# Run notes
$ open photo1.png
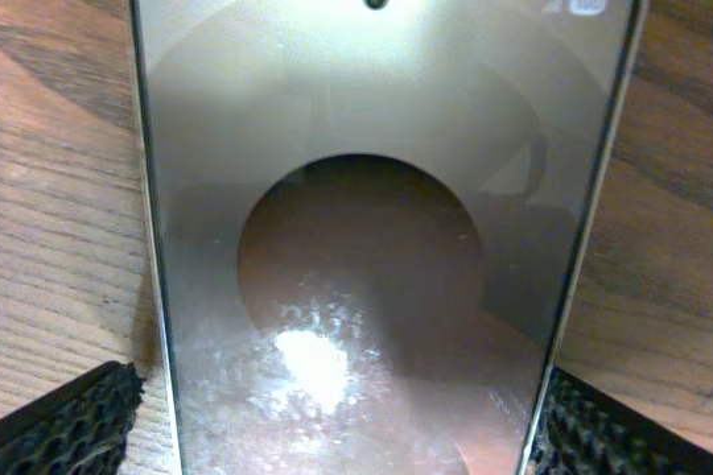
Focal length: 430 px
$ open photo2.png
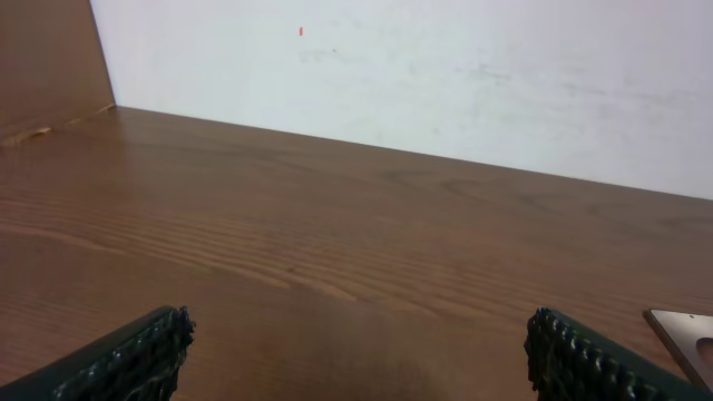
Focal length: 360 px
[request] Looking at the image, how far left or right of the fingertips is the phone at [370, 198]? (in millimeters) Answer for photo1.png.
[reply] 8 millimeters right
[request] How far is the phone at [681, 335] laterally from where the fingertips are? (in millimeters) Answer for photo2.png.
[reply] 286 millimeters right
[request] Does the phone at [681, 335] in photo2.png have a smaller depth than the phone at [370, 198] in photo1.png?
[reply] no
